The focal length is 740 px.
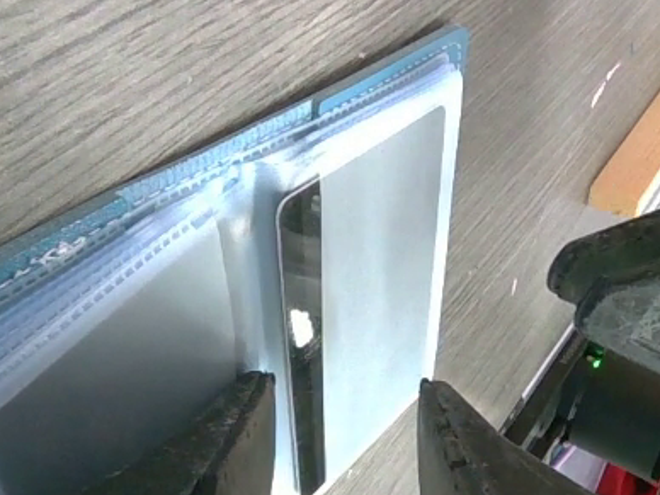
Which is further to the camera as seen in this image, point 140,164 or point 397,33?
point 397,33

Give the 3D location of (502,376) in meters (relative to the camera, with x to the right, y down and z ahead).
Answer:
(0.078, 0.058, 0.326)

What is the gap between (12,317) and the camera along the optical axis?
0.313 feet

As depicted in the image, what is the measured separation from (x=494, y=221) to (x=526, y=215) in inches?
1.31

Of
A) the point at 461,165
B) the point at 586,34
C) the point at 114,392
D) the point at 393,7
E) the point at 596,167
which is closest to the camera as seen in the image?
the point at 114,392

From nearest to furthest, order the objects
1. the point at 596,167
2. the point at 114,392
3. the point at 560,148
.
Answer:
the point at 114,392 → the point at 560,148 → the point at 596,167

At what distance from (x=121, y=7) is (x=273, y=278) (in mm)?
54

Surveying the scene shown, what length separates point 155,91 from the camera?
0.362ft

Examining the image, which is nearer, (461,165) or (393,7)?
(393,7)

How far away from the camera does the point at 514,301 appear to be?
0.977 feet

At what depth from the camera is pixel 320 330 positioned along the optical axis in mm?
153

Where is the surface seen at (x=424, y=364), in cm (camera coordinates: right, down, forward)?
(2.7, 3.4, 20.8)

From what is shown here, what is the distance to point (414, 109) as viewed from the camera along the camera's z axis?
15.4 centimetres

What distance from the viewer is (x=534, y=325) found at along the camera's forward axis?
33.8 cm

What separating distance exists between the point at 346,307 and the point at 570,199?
18.8 cm

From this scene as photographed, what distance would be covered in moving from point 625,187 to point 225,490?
0.29 m

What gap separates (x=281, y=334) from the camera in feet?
0.47

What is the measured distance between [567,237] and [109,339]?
26.6 centimetres

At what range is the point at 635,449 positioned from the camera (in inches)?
15.02

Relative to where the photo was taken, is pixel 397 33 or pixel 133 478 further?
pixel 397 33

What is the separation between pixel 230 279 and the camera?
0.414 feet

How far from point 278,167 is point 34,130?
43 millimetres

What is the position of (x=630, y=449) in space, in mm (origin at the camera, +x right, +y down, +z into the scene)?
(162, 109, 383)
